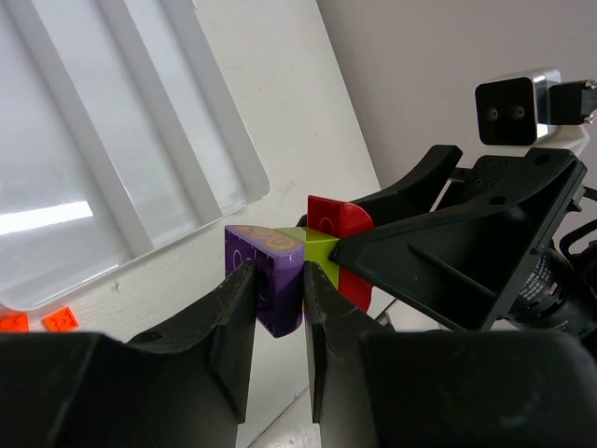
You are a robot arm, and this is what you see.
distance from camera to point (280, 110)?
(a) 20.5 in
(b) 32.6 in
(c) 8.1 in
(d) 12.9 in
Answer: a
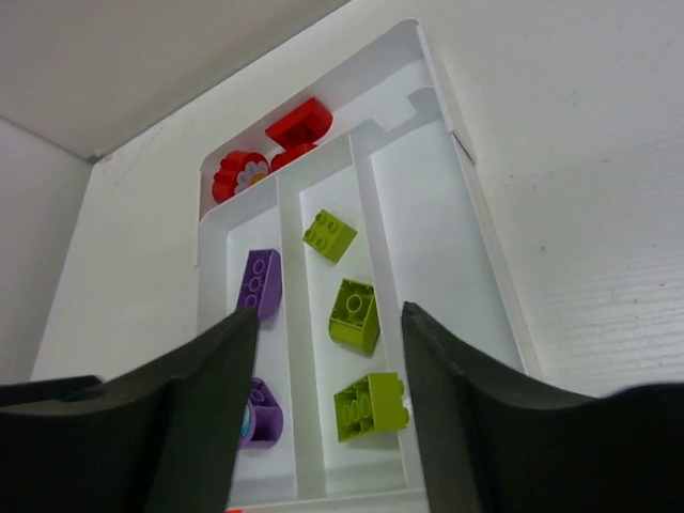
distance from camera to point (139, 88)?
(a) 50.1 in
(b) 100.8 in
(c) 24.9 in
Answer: c
